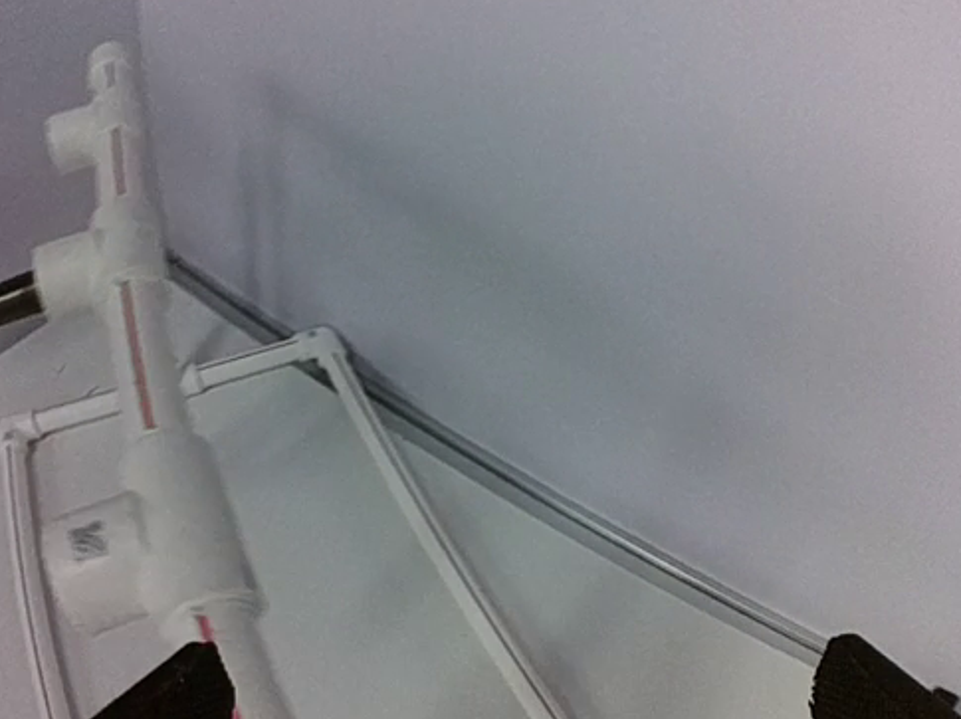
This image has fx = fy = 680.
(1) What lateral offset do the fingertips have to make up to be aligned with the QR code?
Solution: 125 mm left
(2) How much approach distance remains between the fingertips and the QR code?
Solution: 57 mm
